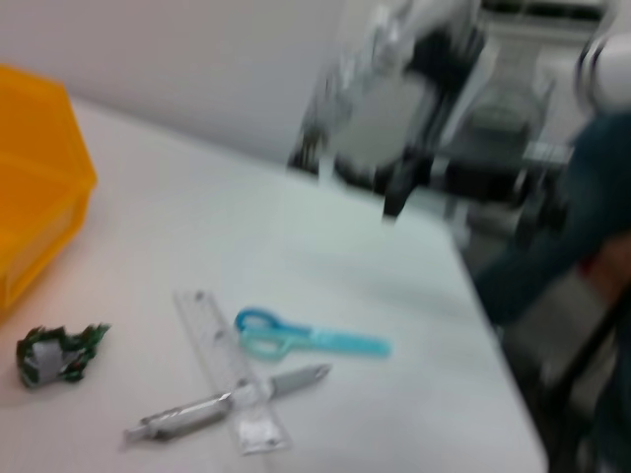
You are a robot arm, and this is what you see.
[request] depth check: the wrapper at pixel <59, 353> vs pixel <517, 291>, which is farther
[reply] pixel <517, 291>
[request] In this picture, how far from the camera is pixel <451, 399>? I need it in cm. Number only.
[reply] 44.4
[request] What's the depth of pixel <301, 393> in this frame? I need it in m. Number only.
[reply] 0.392
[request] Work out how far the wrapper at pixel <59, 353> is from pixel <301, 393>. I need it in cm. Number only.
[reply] 15.1
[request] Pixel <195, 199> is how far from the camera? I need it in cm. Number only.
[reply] 58.5
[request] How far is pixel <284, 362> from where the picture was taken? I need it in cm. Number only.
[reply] 41.4
